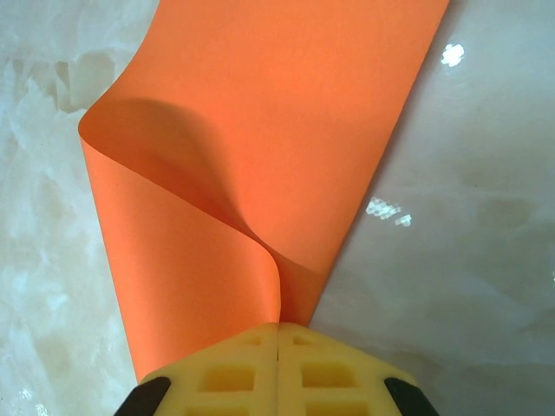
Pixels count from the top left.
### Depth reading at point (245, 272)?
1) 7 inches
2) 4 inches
2

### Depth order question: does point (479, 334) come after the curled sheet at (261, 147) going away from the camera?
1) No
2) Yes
1

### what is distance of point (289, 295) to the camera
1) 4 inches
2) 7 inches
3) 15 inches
1

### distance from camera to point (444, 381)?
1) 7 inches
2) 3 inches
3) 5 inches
2

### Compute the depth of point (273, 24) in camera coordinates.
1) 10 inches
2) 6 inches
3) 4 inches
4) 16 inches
3

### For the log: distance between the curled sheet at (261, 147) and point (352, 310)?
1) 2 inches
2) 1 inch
1

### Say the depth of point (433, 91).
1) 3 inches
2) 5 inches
1

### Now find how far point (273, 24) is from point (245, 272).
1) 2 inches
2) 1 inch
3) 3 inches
3

